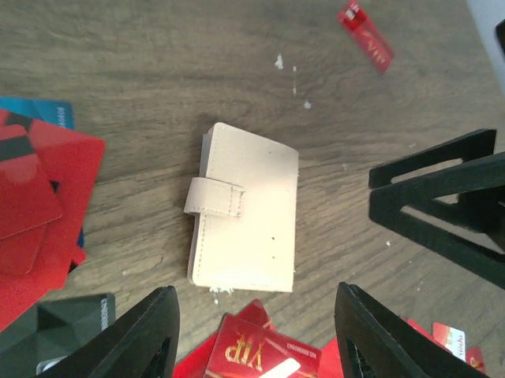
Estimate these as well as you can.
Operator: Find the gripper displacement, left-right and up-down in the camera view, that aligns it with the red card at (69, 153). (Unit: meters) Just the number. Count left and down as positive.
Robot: 0.105, -0.019
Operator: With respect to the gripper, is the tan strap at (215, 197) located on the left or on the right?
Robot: left
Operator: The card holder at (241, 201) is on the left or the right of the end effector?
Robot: left
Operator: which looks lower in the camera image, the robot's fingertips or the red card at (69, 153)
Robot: the robot's fingertips
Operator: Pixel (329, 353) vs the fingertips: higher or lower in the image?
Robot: lower
